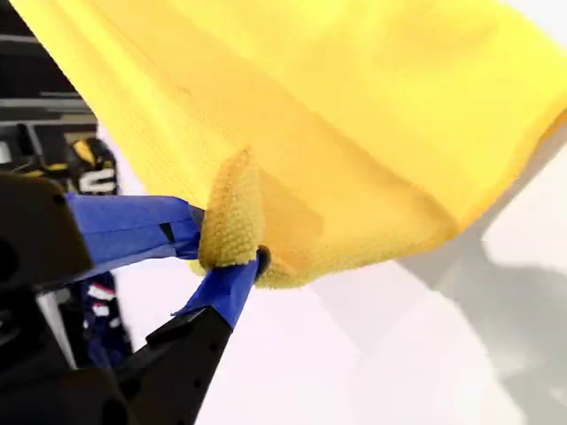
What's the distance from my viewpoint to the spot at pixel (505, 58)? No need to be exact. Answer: 18cm
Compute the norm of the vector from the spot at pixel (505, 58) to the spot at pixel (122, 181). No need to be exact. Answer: 65cm
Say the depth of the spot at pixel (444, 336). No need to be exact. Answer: 23cm
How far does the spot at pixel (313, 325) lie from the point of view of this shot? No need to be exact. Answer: 31cm
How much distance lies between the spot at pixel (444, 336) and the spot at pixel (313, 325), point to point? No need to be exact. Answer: 11cm
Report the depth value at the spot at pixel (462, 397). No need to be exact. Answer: 22cm
